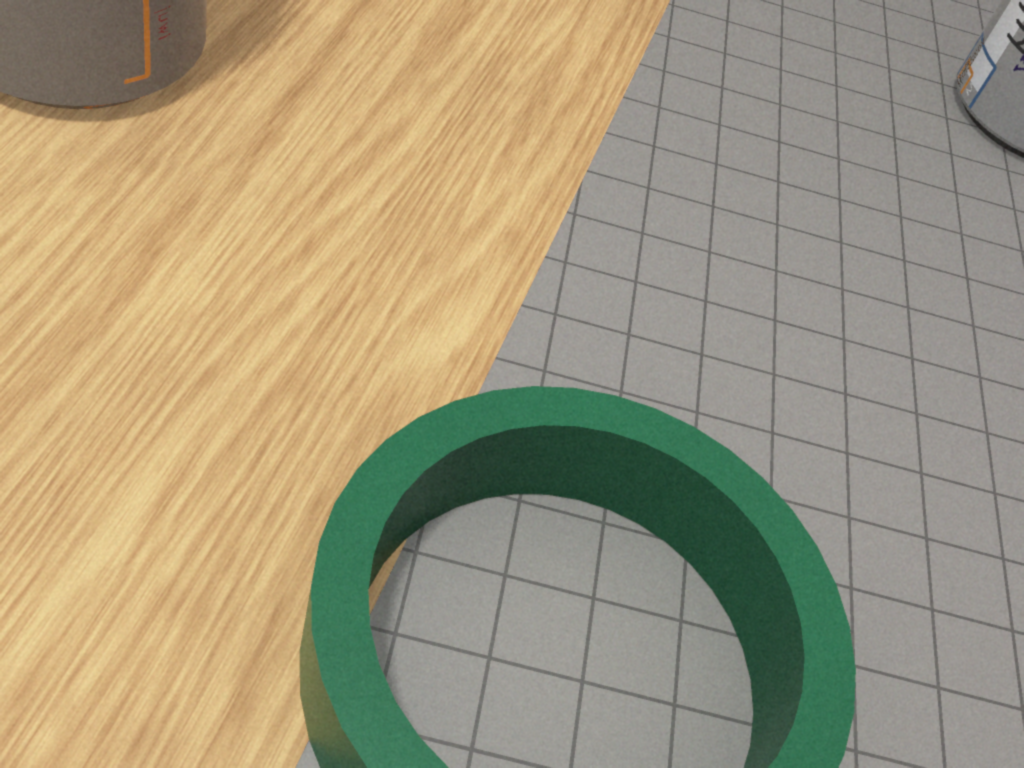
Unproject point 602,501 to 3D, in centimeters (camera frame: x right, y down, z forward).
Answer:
(1.9, 2.4, 24.2)

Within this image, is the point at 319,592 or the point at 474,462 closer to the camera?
the point at 319,592

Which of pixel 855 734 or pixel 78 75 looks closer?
pixel 855 734

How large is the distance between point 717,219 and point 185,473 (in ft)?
0.506

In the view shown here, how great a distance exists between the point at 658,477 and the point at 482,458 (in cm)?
3.5

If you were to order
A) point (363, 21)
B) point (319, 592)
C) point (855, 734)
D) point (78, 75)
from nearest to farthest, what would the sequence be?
point (319, 592), point (855, 734), point (78, 75), point (363, 21)

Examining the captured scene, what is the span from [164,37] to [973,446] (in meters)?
0.211

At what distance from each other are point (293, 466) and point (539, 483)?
49 millimetres

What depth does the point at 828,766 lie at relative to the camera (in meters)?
0.192

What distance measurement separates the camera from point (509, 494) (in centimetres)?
24.0

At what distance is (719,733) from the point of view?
0.218m

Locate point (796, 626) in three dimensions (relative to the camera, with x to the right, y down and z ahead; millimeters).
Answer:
(50, 43, 209)

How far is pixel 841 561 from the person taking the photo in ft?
0.815

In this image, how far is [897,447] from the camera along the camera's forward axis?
0.893 ft

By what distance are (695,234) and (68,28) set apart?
156mm

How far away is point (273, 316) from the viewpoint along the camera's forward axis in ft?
0.840

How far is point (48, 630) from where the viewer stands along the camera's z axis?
0.664 ft

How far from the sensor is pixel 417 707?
20.8cm

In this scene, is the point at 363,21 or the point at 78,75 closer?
the point at 78,75

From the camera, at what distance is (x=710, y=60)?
354 millimetres

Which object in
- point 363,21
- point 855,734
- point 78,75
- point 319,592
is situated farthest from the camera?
point 363,21

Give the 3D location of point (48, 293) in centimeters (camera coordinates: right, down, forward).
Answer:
(-9.7, -1.9, 24.7)
